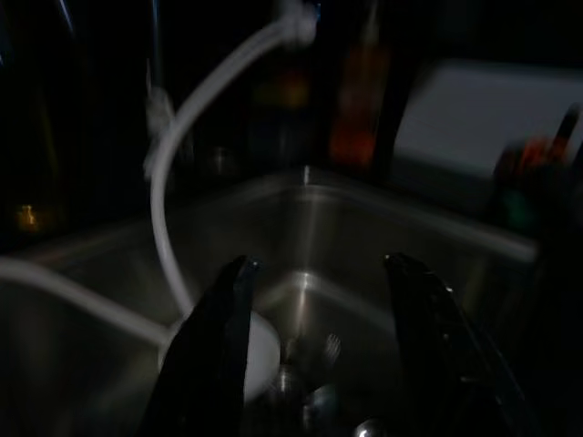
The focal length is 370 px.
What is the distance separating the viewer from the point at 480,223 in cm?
47.5

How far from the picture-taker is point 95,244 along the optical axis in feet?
1.166

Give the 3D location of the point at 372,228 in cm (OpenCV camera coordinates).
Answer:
(11.6, 1.6, 55.6)

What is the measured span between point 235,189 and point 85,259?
0.194 m

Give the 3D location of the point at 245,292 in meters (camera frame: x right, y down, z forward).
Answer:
(-0.012, 0.018, 0.091)

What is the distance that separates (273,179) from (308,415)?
0.309 metres

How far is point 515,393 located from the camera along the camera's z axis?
0.200 feet

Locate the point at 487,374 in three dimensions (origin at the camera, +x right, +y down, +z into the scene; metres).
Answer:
(0.033, 0.027, 0.064)

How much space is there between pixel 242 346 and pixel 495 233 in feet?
1.512

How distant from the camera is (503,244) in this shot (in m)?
0.454

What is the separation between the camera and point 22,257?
1.020 ft

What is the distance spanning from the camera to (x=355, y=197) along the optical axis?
578mm

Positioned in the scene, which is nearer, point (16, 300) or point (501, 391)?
point (501, 391)

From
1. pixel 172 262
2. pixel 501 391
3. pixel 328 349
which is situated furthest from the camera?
pixel 328 349

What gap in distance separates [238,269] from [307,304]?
0.493m

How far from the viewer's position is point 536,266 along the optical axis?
0.413m

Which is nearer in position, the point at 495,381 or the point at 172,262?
the point at 495,381

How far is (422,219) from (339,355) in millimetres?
220

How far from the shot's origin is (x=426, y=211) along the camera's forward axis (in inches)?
20.66

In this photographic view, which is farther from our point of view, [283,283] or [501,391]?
[283,283]

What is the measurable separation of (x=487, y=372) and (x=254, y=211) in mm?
461

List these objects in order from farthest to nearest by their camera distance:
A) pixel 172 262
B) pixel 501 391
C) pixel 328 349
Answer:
pixel 328 349
pixel 172 262
pixel 501 391

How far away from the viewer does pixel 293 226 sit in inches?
23.12
